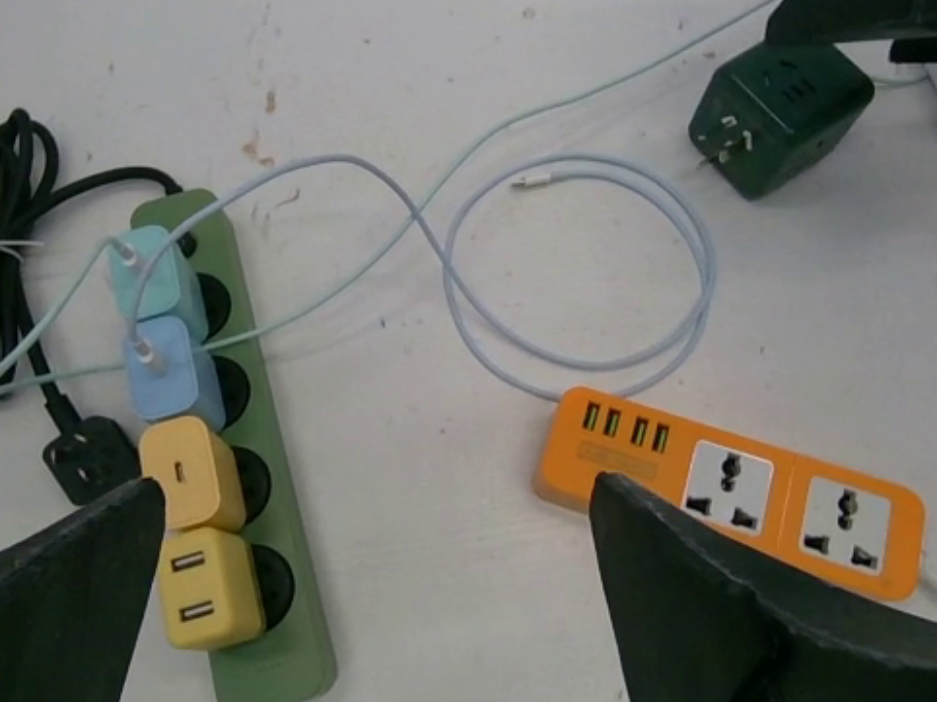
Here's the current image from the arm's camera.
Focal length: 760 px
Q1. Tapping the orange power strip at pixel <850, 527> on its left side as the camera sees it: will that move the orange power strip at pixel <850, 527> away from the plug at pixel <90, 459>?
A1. yes

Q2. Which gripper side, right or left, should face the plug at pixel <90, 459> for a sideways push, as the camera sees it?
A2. left

